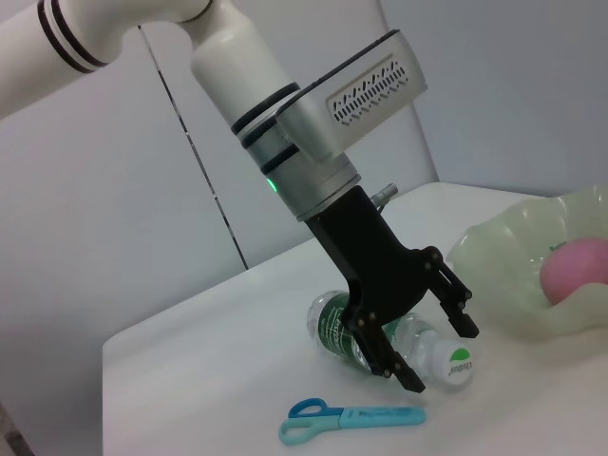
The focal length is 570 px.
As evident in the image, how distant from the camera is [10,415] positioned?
0.847 m

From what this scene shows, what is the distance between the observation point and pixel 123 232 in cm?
86.2

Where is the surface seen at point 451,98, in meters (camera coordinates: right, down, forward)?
(0.207, -0.193, 0.848)

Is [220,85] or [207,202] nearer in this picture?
[220,85]

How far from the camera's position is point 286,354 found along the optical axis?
609 millimetres

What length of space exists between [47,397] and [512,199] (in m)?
0.729

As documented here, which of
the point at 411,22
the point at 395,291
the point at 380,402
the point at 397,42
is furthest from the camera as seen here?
the point at 411,22

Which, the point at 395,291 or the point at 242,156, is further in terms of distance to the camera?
the point at 242,156

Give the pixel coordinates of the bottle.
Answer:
[342, 328]

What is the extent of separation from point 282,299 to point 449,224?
250 mm

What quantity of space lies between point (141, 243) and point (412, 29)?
518 mm

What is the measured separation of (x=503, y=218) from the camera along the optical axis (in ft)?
1.935

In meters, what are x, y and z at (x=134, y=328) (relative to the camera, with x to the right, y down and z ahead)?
(-0.262, 0.147, 0.861)

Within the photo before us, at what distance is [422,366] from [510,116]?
43.5 centimetres

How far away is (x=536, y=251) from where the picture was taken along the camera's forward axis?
578 mm

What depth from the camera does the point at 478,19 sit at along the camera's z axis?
728mm

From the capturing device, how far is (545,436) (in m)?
0.377

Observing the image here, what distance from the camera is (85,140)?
2.697ft
